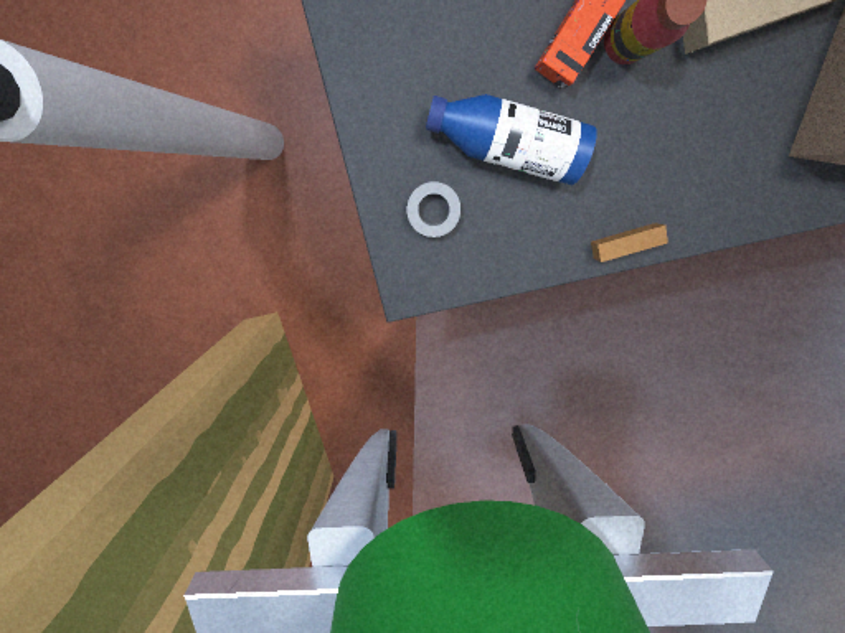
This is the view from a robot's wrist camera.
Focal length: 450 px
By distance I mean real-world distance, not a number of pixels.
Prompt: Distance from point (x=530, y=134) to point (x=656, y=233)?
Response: 173mm.

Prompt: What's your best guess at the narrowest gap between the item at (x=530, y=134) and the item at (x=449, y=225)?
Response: 33mm.

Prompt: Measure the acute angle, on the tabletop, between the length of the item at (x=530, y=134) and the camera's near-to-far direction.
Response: 74°.

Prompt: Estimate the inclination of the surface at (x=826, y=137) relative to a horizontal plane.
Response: 90°.

